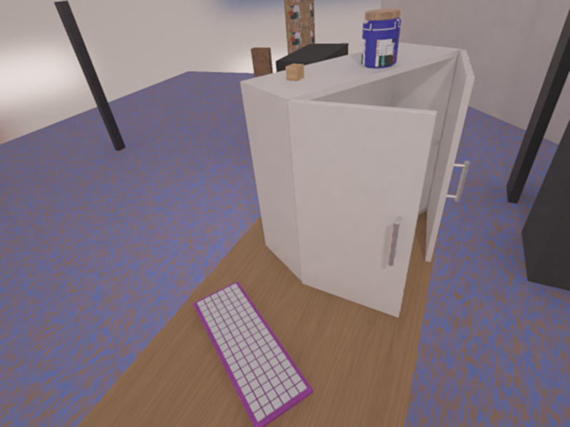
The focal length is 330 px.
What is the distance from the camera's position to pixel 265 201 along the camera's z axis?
2.983ft

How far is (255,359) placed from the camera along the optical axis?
0.722 metres

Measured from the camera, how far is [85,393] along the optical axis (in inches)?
55.60

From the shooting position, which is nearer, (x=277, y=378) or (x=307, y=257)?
(x=277, y=378)

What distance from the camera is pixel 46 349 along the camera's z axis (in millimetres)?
1607

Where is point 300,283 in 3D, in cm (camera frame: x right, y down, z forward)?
(4.2, 19.2, 90.5)

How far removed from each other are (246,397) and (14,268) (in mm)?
2214

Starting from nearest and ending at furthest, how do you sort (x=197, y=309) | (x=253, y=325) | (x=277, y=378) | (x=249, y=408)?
1. (x=249, y=408)
2. (x=277, y=378)
3. (x=253, y=325)
4. (x=197, y=309)

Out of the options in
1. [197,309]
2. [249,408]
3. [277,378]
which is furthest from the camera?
[197,309]

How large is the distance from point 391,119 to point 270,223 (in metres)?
0.492

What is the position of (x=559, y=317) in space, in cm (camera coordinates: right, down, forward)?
(126.0, 47.6, 151.6)

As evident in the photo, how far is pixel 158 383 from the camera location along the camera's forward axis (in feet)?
2.331

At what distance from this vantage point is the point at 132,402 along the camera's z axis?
2.237 feet

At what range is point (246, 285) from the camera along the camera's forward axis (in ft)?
3.004

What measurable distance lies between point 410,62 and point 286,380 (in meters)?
0.759

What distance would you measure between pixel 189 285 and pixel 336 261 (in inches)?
51.43

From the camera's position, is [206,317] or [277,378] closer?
[277,378]

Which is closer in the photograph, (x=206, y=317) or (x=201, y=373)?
(x=201, y=373)

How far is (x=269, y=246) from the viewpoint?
40.32 inches

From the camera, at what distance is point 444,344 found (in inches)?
57.27

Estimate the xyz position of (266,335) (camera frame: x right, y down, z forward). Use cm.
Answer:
(-4.2, 28.3, 76.7)

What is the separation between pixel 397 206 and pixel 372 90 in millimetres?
525

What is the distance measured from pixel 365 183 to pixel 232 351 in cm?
46.7
